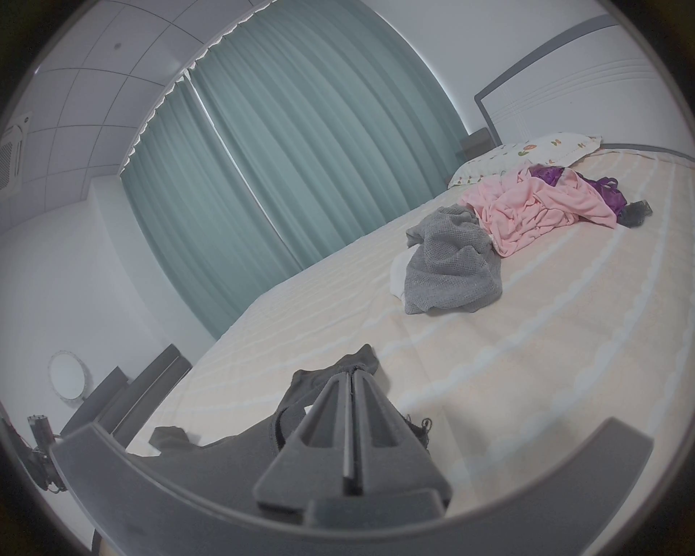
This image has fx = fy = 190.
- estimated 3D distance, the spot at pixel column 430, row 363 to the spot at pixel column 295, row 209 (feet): 4.7
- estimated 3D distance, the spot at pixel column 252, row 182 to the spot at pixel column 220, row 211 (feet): 1.3
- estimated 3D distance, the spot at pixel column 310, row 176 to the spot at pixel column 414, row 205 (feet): 2.6
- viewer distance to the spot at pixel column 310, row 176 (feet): 4.2
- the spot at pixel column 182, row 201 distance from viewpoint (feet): 4.5
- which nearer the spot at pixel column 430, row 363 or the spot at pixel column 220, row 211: spot at pixel column 430, row 363
